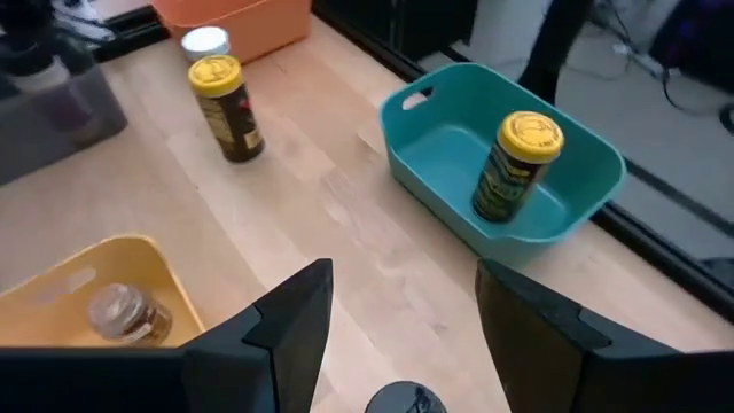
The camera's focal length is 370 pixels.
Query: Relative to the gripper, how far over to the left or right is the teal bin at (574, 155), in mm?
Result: 188 millimetres to the right
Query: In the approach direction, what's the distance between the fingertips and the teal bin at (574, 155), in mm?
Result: about 261 millimetres
